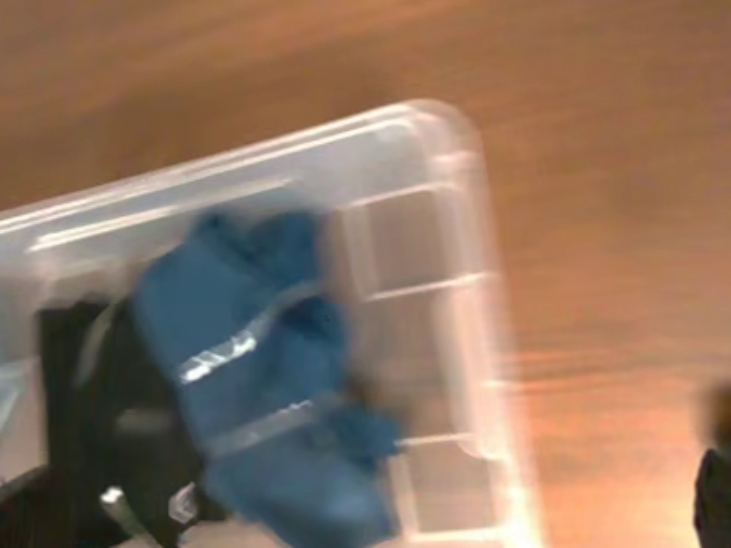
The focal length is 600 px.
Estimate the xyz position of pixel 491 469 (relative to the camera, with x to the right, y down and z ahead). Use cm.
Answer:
(8.6, 13.4, 41.0)

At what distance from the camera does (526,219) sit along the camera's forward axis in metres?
0.408

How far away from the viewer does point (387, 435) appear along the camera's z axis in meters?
0.383

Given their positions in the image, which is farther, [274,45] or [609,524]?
[274,45]

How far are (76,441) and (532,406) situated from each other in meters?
0.321

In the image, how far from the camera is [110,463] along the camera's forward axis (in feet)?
1.362

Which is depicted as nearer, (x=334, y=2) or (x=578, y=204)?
(x=578, y=204)

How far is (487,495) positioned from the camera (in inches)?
16.16

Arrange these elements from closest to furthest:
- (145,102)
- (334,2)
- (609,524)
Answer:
(609,524) → (334,2) → (145,102)

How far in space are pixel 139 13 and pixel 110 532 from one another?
409 millimetres

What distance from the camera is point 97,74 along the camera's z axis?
0.506 m

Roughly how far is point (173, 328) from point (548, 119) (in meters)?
0.286

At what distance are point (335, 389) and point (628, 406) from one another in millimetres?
190

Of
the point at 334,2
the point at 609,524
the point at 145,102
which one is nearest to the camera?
the point at 609,524

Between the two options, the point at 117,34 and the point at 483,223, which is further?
the point at 117,34

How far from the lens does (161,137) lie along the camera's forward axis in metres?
0.488

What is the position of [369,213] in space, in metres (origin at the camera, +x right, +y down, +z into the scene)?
(0.003, -0.043, 0.433)

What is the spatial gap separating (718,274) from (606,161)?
3.90 inches

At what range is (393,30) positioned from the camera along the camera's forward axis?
0.436m

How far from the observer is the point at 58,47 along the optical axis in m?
0.518

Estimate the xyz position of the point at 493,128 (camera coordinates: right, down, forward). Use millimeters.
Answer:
(88, -100, 415)

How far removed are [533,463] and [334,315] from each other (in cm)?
16.8

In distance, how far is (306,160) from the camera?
12.99 inches
